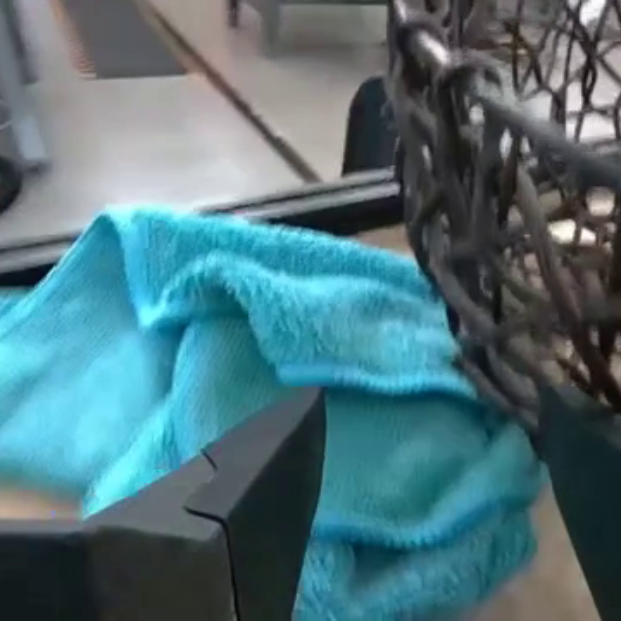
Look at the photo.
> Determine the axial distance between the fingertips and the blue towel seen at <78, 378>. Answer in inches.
2.4 in from the fingertips.
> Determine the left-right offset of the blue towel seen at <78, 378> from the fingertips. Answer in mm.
That's 109 mm to the left.
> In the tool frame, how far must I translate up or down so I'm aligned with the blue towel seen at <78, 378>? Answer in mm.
Go 23 mm down.
